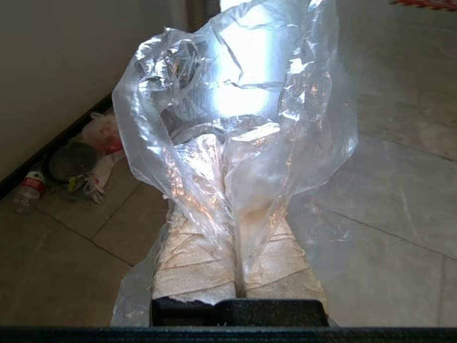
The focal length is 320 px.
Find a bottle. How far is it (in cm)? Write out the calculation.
Position in the image: (29, 192)
Opposite edges: (19, 212), (40, 168)
Apparent size = √((40 - 19)² + (212 - 168)²) = 49 px
Actual size ≈ 14.7 cm
Depth = focal length · actual size / apparent size = 320 · 14.7 / 49 = 96.0 cm
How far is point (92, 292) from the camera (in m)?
0.790
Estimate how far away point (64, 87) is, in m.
1.092
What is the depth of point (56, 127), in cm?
112.7
